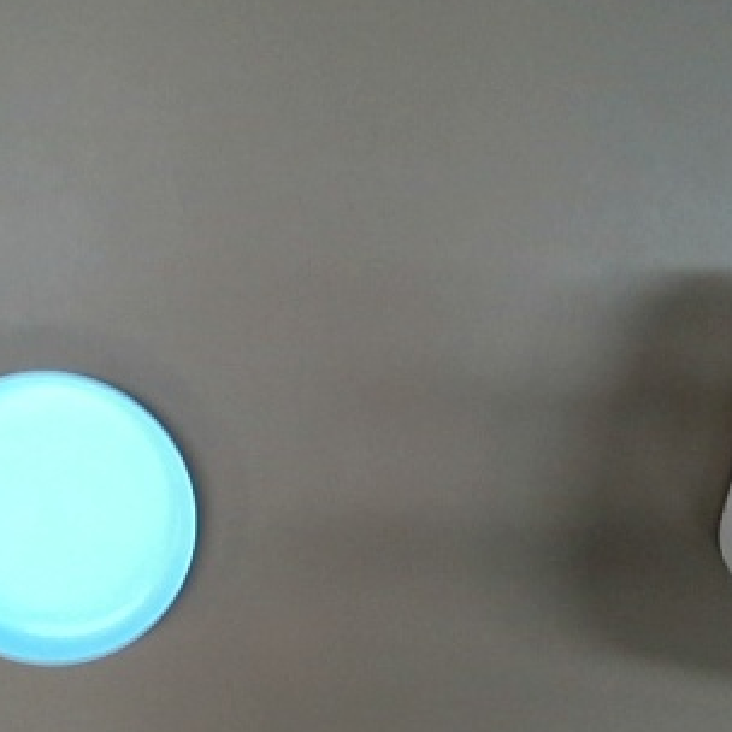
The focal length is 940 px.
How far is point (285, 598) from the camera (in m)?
0.614
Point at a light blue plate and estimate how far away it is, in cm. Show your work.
Pixel: (46, 492)
Opposite edges: (48, 372), (48, 663)
Span in the image = 663 − 372 = 291 px
Actual span ≈ 18.8 cm
Depth = focal length × actual span / span in the image = 940 × 18.8 / 291 = 60.7 cm
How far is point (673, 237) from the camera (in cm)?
57.6
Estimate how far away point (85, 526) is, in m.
0.603
